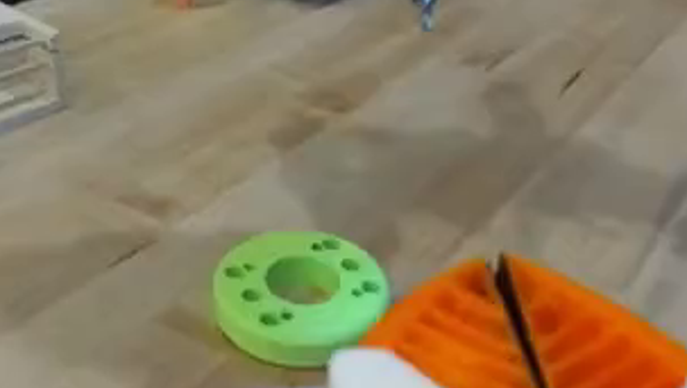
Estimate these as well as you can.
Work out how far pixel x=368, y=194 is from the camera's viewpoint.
I'd estimate 514 millimetres.
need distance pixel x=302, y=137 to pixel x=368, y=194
About 76 millimetres apart.
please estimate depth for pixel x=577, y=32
Pixel x=577, y=32 sits about 769 millimetres away.
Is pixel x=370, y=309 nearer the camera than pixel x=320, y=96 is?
yes
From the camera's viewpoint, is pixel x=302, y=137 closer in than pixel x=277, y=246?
no
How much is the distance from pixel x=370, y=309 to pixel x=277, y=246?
It comes to 63 millimetres.
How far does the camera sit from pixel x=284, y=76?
It's 640 millimetres away.
